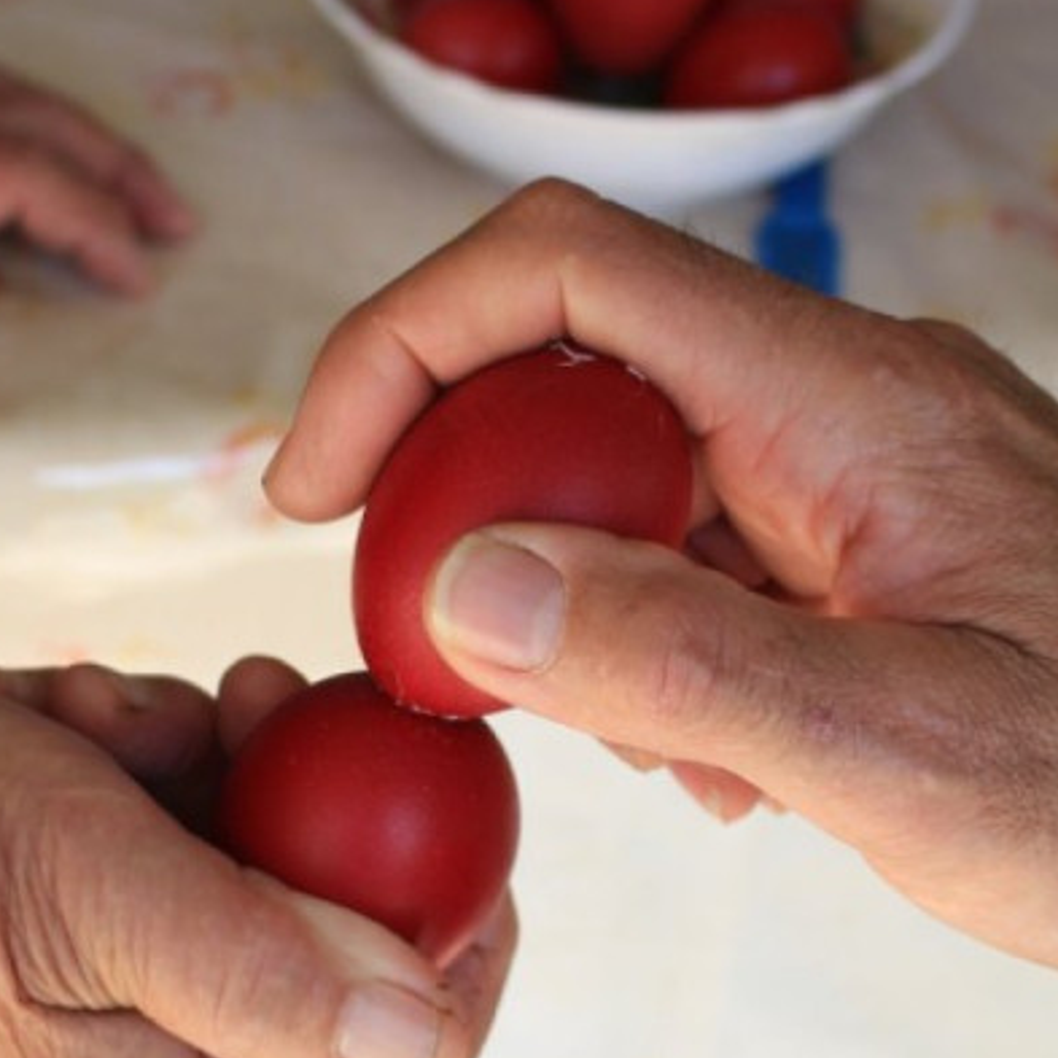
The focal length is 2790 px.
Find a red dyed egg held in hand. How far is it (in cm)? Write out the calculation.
Pixel: (510, 477)
Opposite edges: (356, 628), (642, 378)
Apparent span = √((642 - 356)² + (628 - 378)²) = 380 px
Physical span ≈ 5.2 cm
Depth = focal length × physical span / apparent span = 2790 × 5.2 / 380 = 38.2 cm
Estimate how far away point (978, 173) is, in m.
0.551
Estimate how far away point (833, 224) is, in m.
0.534
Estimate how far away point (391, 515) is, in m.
0.388
